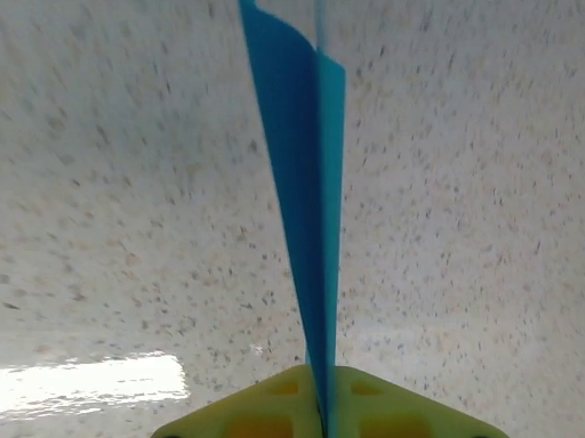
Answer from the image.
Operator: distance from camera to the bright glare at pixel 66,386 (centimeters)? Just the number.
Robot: 17.2
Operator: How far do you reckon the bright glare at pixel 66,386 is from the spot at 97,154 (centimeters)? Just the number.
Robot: 8.8
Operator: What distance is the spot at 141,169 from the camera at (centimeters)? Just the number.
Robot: 16.9
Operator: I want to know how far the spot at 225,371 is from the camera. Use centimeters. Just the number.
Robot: 19.7
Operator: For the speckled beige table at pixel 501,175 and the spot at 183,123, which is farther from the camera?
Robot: speckled beige table at pixel 501,175
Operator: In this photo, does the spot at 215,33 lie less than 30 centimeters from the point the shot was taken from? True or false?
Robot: true
